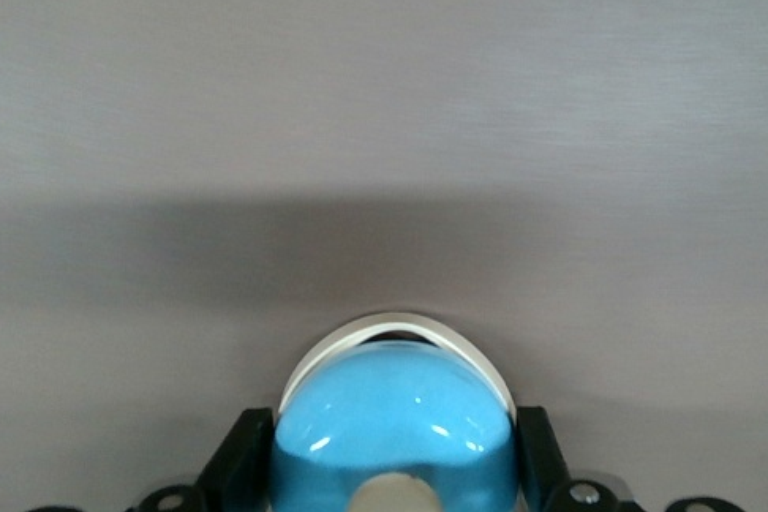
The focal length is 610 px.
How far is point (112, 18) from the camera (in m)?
0.160
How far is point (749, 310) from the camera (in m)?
0.158
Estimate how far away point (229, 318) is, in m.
0.164
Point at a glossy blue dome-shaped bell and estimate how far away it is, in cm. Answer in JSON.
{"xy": [395, 465], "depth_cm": 12.3}
